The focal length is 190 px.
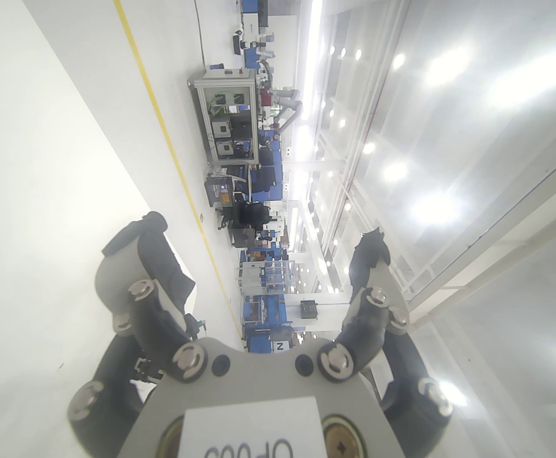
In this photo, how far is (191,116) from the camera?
2688 millimetres

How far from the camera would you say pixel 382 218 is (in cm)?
469.6

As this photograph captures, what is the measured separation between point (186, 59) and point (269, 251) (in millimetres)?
5253

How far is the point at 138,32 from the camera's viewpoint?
5.235ft

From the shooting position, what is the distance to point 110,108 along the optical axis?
1.305m

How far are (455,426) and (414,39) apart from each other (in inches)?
267.68

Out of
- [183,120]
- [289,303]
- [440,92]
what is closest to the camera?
[183,120]

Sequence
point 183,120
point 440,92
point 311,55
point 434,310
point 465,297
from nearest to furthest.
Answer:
point 183,120
point 440,92
point 465,297
point 434,310
point 311,55

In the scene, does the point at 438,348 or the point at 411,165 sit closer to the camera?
the point at 411,165

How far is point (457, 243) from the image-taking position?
304.8 cm

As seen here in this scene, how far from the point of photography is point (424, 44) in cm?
307.6

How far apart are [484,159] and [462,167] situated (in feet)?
0.906

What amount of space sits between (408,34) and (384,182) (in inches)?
100.15

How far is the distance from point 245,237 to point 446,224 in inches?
155.51

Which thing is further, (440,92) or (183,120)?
(440,92)

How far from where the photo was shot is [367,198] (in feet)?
16.530

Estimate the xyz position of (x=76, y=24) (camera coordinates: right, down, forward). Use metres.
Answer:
(-1.072, -1.144, 1.086)

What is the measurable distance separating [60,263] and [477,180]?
3988 mm

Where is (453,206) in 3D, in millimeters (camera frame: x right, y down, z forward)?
(2884, -323, 3006)

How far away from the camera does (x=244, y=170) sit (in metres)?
3.554

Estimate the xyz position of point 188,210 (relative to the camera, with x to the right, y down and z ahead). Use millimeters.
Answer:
(-1022, -219, 2505)

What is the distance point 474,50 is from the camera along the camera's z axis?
2.443m

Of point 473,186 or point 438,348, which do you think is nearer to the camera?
point 473,186
